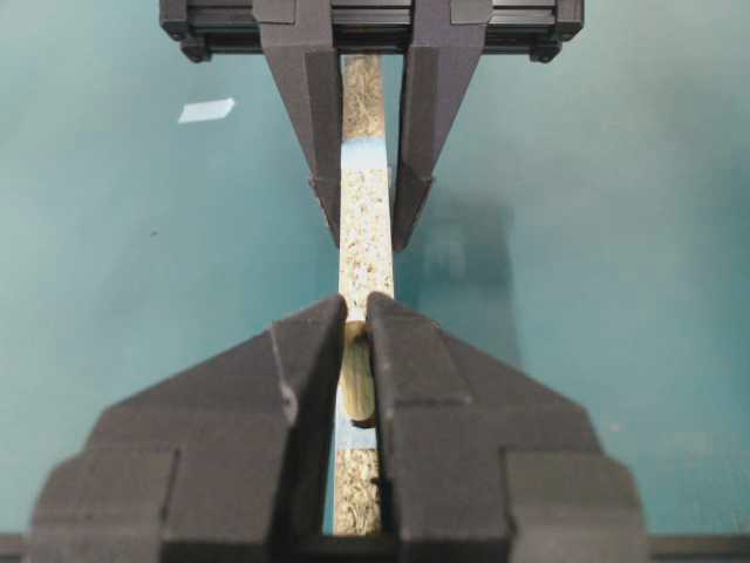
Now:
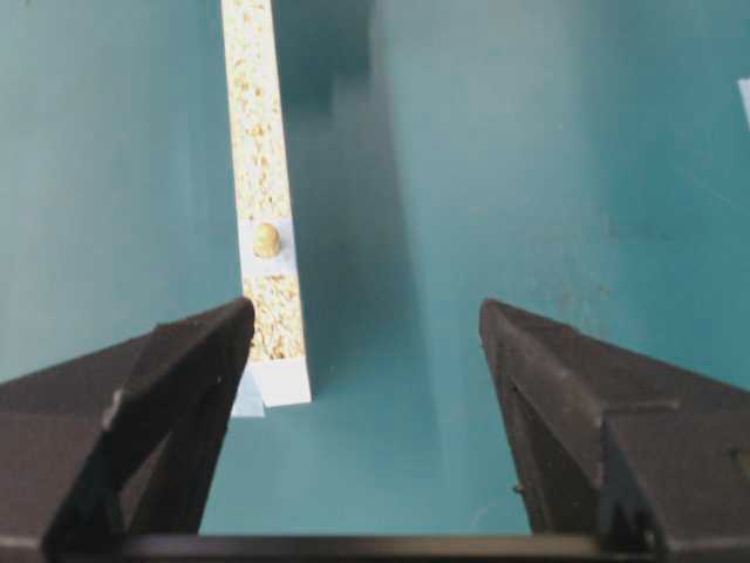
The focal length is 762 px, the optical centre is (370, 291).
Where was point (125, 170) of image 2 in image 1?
[225, 265]
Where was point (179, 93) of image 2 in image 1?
[290, 190]
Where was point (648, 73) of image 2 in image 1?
out of view
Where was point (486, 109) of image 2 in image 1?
[641, 201]
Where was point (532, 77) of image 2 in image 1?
[694, 168]
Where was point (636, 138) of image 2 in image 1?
out of view
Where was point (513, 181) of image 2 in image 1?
[682, 276]
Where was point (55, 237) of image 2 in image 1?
[141, 334]
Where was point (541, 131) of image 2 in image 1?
[712, 223]
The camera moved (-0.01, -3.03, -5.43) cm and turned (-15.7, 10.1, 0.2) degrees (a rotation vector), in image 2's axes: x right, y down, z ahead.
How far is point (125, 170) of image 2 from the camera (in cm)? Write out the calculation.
Match in image 1: (225, 265)
Lens distortion: small
Corrected for the turn = (225, 265) rotated by (15.7, -10.1, -0.2) degrees = (67, 41)
Shift in y = 41 − 170 = -129 px
Pixels from centre = 41 − 291 = -250 px
Depth = (focal length × move down − pixels from centre × move ahead) / shift = (762 × (-3.03) − (-250) × (-5.43)) / (-129) = (-2308.86 − 1357.5) / (-129) = -3666.36 / (-129) = 28.4 cm
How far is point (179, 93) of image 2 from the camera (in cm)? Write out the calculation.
Match in image 1: (290, 190)
Lens distortion: small
Corrected for the turn = (290, 190) rotated by (15.7, -10.1, -0.2) degrees = (136, -45)
Shift in y = -45 − 93 = -138 px
Pixels from centre = -45 − 291 = -336 px
Depth = (focal length × move down − pixels from centre × move ahead) / shift = (762 × (-3.03) − (-336) × (-5.43)) / (-138) = (-2308.86 − 1824.48) / (-138) = -4133.34 / (-138) = 30.0 cm
